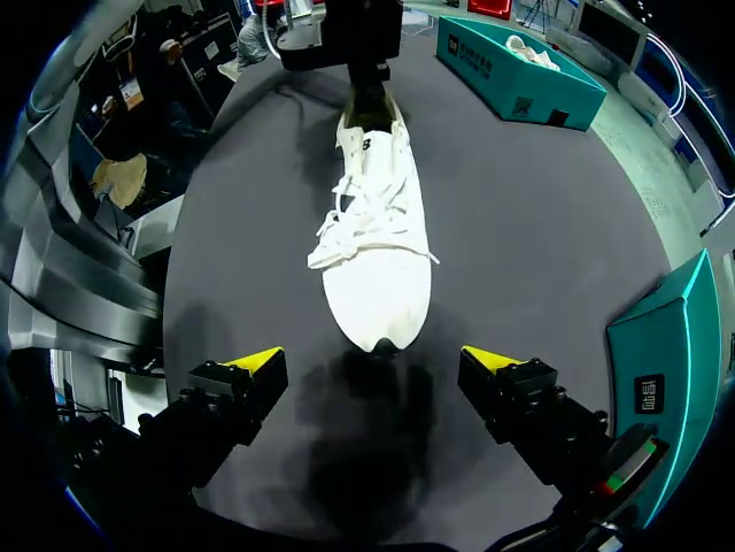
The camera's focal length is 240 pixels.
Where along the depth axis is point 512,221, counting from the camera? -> 27.7 cm
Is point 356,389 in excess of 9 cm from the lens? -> Yes
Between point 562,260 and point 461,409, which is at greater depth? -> Point 562,260
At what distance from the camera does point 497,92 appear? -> 33.3 cm
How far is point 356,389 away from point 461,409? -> 10.9 cm
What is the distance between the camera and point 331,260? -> 19.9 cm
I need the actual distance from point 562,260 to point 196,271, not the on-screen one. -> 50.2 cm
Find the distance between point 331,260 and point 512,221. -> 23.6 cm
